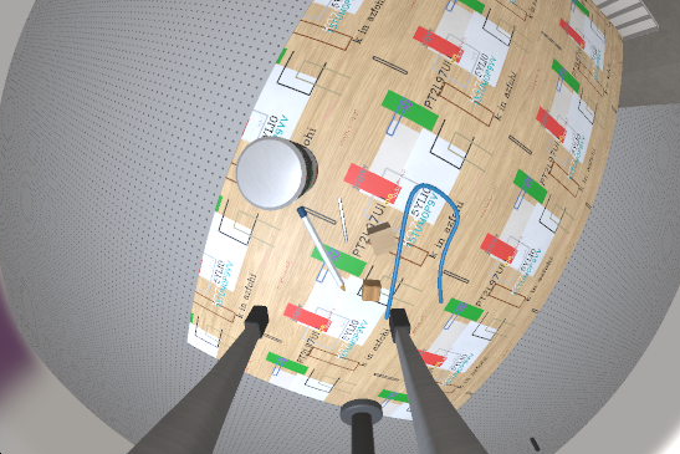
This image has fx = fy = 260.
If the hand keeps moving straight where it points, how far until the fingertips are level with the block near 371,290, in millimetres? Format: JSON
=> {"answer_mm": 216}
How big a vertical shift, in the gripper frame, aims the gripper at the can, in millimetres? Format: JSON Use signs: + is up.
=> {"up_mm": 63}
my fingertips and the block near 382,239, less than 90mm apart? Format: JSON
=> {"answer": false}
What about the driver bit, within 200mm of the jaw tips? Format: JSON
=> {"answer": false}
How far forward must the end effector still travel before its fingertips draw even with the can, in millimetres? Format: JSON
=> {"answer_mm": 135}
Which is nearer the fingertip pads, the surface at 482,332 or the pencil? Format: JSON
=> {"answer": "pencil"}
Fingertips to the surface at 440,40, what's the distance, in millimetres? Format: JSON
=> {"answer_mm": 389}
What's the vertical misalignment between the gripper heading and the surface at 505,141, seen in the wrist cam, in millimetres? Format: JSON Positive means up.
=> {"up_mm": 112}
